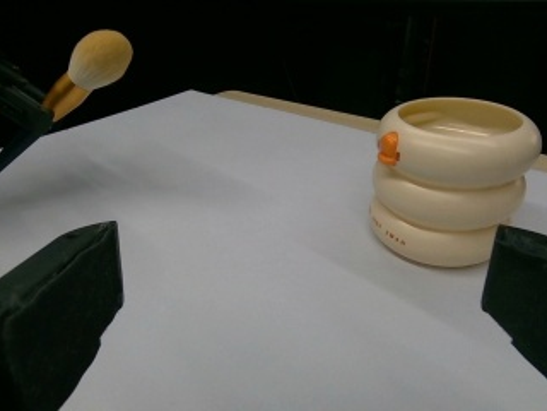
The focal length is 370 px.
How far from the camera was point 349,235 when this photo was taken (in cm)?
30.7

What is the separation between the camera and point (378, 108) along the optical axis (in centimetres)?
159.7

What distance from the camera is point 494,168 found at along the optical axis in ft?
0.735

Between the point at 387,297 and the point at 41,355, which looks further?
the point at 387,297

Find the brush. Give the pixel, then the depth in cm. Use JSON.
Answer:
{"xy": [77, 77], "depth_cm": 29.7}

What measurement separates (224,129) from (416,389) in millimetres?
424

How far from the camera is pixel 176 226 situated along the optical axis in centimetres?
33.6

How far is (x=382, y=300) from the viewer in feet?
0.808

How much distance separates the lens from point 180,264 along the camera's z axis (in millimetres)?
291

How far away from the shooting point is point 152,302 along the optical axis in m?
0.259

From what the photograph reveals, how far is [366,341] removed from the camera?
221mm

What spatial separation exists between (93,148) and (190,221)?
26.4 cm

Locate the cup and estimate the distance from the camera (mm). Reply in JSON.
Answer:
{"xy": [450, 175], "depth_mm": 228}

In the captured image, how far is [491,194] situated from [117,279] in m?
0.231

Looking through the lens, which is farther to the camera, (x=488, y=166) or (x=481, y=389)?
(x=488, y=166)

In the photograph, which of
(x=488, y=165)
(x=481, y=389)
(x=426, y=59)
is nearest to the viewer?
(x=481, y=389)

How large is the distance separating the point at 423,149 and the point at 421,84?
1.782 metres

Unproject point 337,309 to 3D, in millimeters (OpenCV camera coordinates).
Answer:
(42, 67, 243)

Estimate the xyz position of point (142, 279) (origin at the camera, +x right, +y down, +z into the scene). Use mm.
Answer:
(-99, 56, 279)
